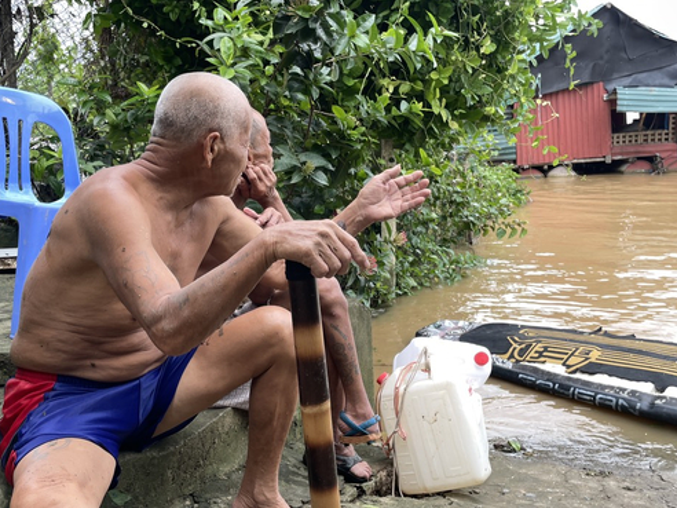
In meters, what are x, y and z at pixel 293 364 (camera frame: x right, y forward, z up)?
(-0.13, 2.21, -0.32)

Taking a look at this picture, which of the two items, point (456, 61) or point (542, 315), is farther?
point (542, 315)

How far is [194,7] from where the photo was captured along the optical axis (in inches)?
161

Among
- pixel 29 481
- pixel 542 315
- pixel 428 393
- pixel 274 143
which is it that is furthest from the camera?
pixel 542 315

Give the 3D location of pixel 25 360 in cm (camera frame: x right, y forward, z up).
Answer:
(-84, 202, -28)

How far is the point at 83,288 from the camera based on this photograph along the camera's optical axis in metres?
1.96

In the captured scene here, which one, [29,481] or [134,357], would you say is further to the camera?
[134,357]

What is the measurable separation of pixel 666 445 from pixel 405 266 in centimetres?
312

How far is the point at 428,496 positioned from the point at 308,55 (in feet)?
7.07

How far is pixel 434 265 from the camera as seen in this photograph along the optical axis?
7.15m

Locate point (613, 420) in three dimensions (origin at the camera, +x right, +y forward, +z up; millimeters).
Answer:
(1477, 4139, -896)

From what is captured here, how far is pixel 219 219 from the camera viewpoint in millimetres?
2335

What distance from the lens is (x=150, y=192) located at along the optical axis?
199 centimetres

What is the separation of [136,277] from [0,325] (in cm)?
182

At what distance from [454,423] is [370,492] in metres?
0.41

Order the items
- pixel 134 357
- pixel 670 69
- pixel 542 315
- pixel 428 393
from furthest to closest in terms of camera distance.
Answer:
1. pixel 670 69
2. pixel 542 315
3. pixel 428 393
4. pixel 134 357

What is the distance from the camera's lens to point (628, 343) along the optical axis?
487 cm

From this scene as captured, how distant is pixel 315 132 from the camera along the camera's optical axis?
13.4 ft

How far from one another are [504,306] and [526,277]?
1282 mm

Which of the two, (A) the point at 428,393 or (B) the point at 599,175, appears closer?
(A) the point at 428,393

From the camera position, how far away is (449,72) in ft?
14.3

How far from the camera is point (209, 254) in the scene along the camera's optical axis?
252cm

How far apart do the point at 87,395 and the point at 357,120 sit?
2.49 m
